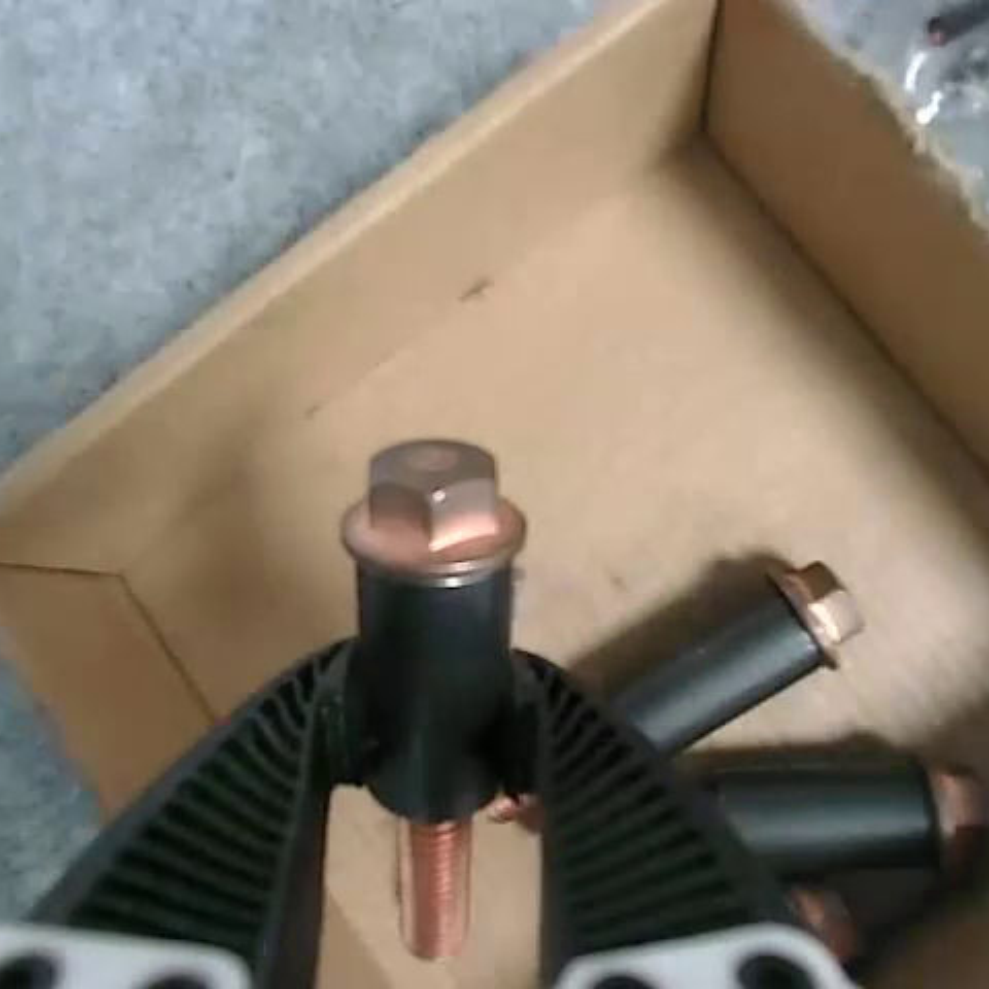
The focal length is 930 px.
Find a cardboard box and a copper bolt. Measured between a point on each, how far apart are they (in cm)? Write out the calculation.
Cardboard box: pixel (678, 277), depth ≈ 19.1 cm
Copper bolt: pixel (431, 854), depth ≈ 12.9 cm
Difference across the image ≈ 10.5 cm
Depth difference = 19.1 − 12.9 = 6.2 cm
Total distance = √(difference across the image² + depth difference²) = √(10.5² + 6.2²) = 12.2 cm
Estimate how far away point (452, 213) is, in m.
0.158
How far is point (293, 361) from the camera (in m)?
0.169
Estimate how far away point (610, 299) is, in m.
0.192
